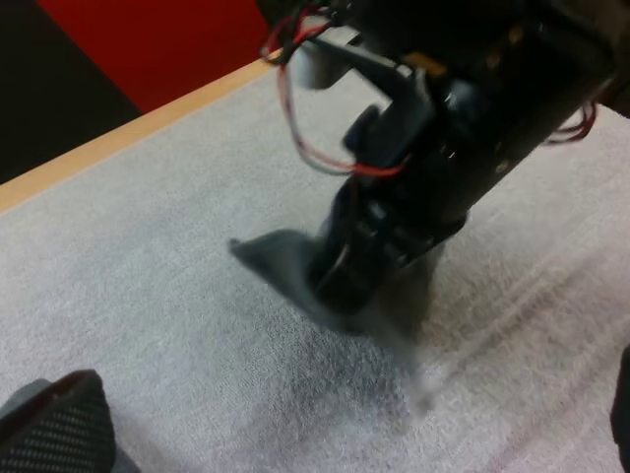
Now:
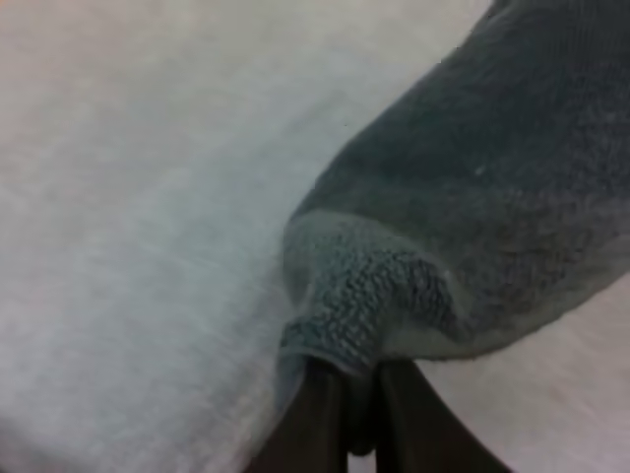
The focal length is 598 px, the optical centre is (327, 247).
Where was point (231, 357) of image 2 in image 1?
[323, 379]
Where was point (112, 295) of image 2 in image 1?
[234, 318]
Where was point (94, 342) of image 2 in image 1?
[212, 351]
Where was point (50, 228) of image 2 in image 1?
[195, 264]
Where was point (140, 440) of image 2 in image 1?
[236, 434]
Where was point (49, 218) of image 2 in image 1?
[195, 257]
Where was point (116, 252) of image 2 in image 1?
[242, 288]
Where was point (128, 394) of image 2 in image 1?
[233, 395]
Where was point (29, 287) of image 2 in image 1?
[169, 304]
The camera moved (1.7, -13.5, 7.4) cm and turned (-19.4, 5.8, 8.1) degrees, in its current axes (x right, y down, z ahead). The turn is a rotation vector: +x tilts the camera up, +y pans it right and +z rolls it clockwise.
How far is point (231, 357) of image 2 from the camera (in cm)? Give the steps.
Same point in image 1: (323, 379)
Lens distortion: small
Without the rotation = (323, 379) rotated by (19.4, -5.8, -8.1) degrees = (267, 178)
Parallax in y = 178 - 357 = -179 px
Pixels from centre = 178 - 247 = -69 px
Depth = (focal length * move down - pixels from centre * move ahead) / parallax = (598 * (-13.5) - (-69) * 7.4) / (-179) = (-8073 - (-510.6)) / (-179) = -7562.4 / (-179) = 42.2 cm
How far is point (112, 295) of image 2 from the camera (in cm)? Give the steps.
Same point in image 1: (234, 318)
Lens distortion: small
Without the rotation = (234, 318) rotated by (19.4, -5.8, -8.1) degrees = (165, 130)
Parallax in y = 130 - 295 = -165 px
Pixels from centre = 130 - 247 = -117 px
Depth = (focal length * move down - pixels from centre * move ahead) / parallax = (598 * (-13.5) - (-117) * 7.4) / (-165) = (-8073 - (-865.8)) / (-165) = -7207.2 / (-165) = 43.7 cm
